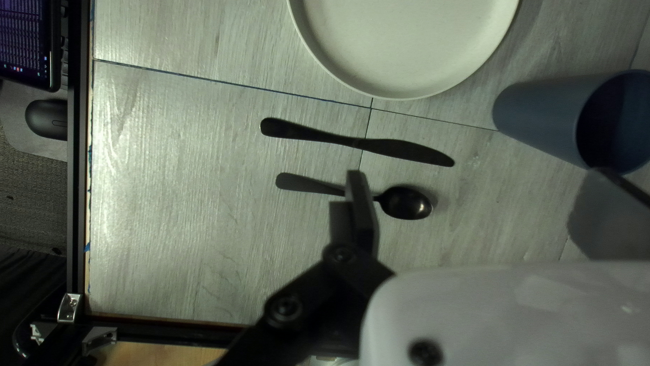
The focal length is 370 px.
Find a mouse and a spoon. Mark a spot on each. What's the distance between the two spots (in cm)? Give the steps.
Mouse: pixel (46, 117), depth ≈ 82.1 cm
Spoon: pixel (406, 202), depth ≈ 45.7 cm
Gap in the image plane ≈ 74.2 cm
Depth gap = 82.1 - 45.7 = 36.4 cm
Distance = sqrt(gap in the image plane^2 + depth gap^2) = sqrt(74.2^2 + 36.4^2) = 82.6 cm
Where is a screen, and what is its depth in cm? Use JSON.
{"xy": [27, 44], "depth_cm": 36.5}
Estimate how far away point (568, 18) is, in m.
0.421
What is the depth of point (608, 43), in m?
0.433
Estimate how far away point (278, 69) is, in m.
0.405
